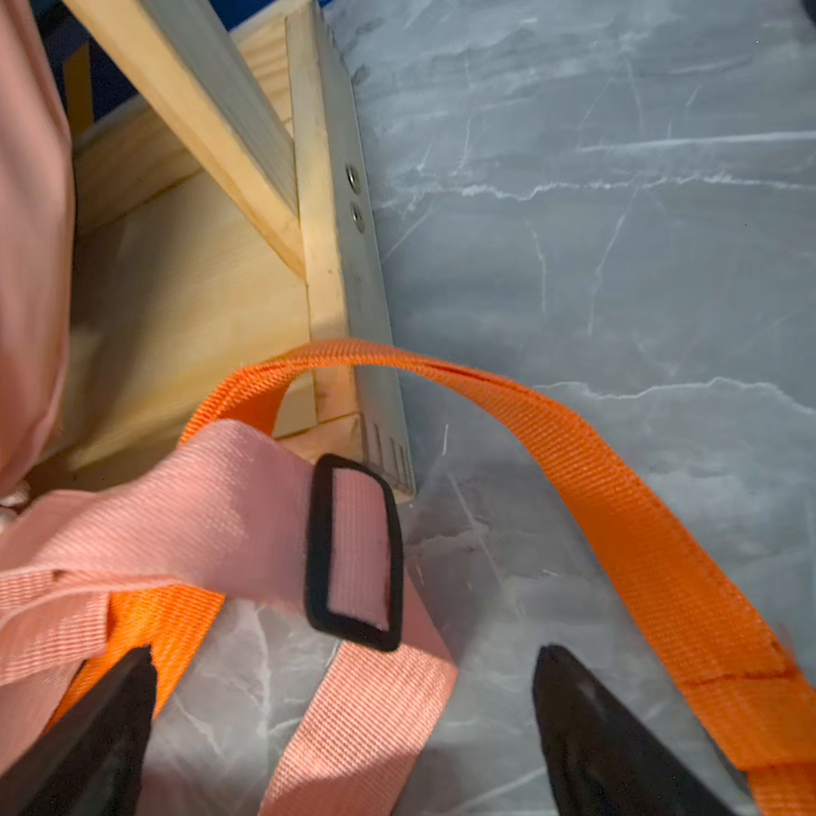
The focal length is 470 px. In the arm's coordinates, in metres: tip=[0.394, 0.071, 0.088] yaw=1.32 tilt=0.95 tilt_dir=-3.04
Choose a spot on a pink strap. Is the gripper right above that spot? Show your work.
Pink strap: pixel (343, 720)
Spot straight below the gripper: (439, 654)
Gap right in the image ≈ -0.035 m
Gap up in the image ≈ -0.020 m
Image right, in the arm's axes = (cos(yaw), sin(yaw)) = (cos(1.32), sin(1.32)) = (0.248, 0.969)
Image up, in the arm's axes = (-sin(yaw), cos(yaw)) = (-0.969, 0.248)
Move = gap right · image right + gap up · image up = -0.035 · (0.248, 0.969) + (-0.020) · (-0.969, 0.248) = (0.011, -0.039) m
Goal = tip + move = (0.394, 0.071) + (0.011, -0.039) = (0.405, 0.032) m
Length of the move = √(0.011² + (-0.039)²) = 0.041 m
Lined up (within 0.02 m)? 0.041 ≥ 0.02, so no
